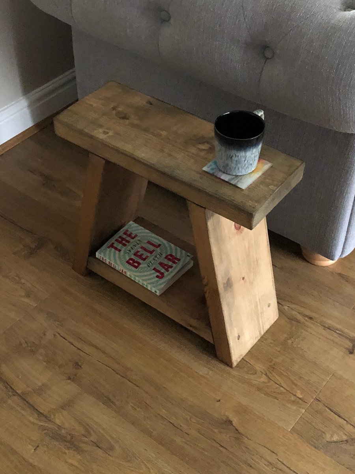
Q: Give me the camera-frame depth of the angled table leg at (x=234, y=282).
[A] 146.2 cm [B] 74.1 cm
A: A
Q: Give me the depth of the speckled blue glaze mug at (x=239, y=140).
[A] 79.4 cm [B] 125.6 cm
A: B
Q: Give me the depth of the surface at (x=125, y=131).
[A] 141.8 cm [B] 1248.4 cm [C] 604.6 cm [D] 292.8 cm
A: A
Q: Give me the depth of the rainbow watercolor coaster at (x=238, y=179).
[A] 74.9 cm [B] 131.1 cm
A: B
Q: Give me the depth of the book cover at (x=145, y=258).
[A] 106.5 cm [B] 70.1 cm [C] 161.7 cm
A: C
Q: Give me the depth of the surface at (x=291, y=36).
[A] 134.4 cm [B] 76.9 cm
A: A
